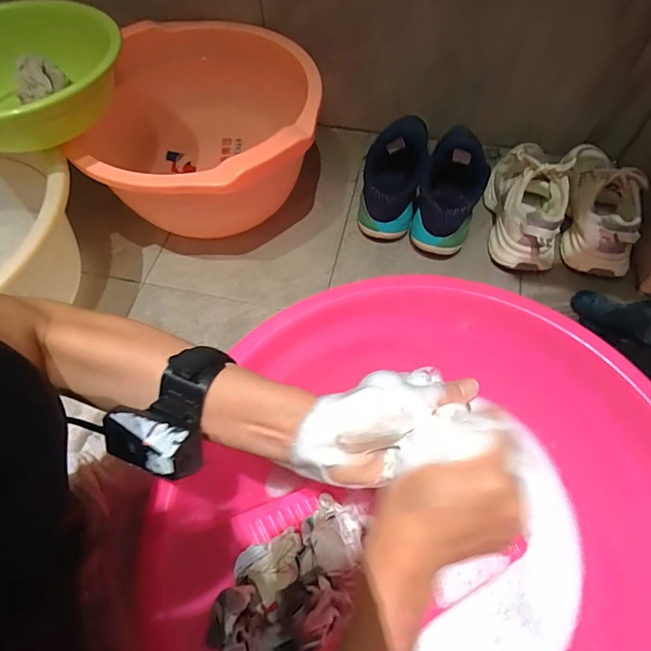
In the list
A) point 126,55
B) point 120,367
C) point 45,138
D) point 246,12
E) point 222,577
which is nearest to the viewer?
point 120,367

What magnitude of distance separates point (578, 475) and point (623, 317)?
0.913ft

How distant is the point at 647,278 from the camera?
25.35 inches

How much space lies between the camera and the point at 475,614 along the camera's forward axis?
1.440 ft

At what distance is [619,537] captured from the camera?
43.0 cm

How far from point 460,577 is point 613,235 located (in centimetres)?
52.8

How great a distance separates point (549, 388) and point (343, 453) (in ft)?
1.076

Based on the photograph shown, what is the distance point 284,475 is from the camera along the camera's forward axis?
523mm

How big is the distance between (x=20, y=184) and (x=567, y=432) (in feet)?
2.987

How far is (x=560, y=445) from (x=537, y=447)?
0.025 m

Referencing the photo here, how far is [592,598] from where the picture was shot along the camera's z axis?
42.8 cm

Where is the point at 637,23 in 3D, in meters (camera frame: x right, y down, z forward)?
(0.473, -0.458, 0.636)

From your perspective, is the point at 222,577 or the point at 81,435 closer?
the point at 222,577

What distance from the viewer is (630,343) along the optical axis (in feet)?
1.984

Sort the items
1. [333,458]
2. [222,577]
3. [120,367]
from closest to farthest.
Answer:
[333,458], [120,367], [222,577]

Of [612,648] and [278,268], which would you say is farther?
[278,268]

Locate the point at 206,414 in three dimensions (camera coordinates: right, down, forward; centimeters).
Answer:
(-8.4, 6.3, 29.8)

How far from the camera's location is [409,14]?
27.83 inches

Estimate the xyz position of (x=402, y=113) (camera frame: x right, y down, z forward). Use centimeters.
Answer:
(15.3, -42.0, 83.1)

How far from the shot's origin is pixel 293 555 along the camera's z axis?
35.4cm

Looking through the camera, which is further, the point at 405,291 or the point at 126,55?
the point at 126,55

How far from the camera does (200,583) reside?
0.352 meters

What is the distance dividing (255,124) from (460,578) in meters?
0.734
